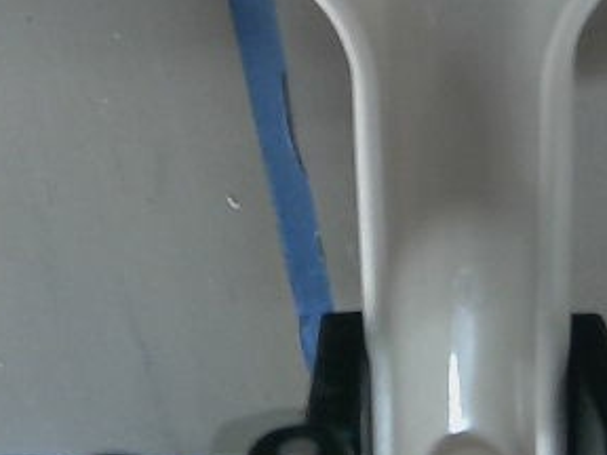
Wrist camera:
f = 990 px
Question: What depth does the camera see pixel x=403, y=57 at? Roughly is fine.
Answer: 6 inches

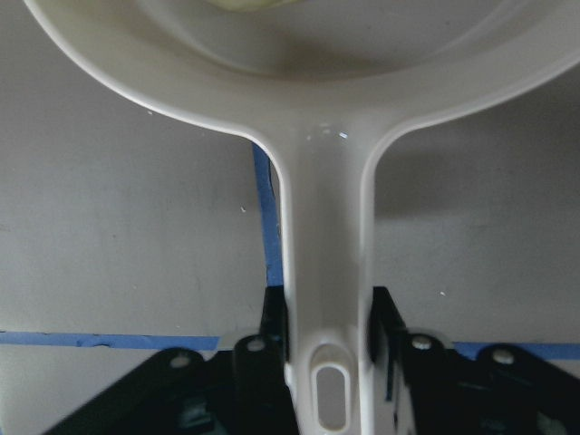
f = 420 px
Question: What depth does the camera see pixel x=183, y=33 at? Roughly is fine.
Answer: 7 inches

